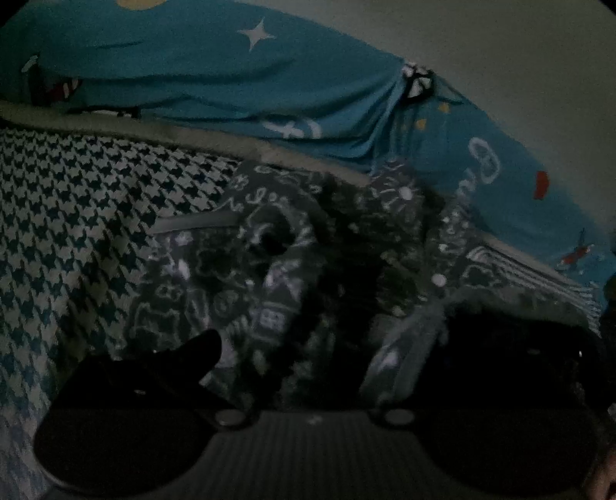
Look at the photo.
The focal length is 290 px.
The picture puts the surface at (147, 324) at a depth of 154 mm.
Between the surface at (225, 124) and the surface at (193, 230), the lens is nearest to the surface at (193, 230).
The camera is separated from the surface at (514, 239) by 458 mm.
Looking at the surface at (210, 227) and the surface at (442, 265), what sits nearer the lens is the surface at (210, 227).
